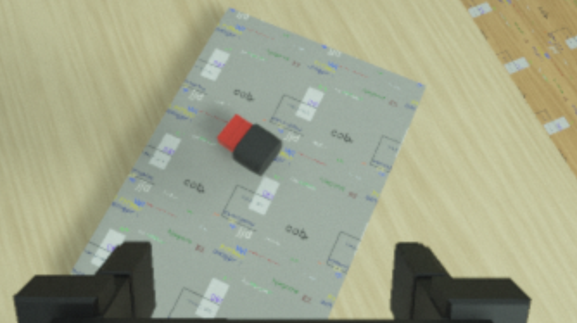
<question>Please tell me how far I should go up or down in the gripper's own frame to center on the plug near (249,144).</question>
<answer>2.3 cm up</answer>
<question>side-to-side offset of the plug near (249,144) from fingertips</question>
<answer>1.3 cm left</answer>
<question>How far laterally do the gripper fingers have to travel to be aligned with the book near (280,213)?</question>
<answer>0.4 cm right</answer>
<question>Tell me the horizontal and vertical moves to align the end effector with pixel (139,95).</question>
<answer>8.4 cm left; 4.3 cm up</answer>
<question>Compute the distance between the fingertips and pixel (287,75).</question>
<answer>16.2 cm</answer>
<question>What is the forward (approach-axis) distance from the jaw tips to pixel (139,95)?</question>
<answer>16.3 cm</answer>
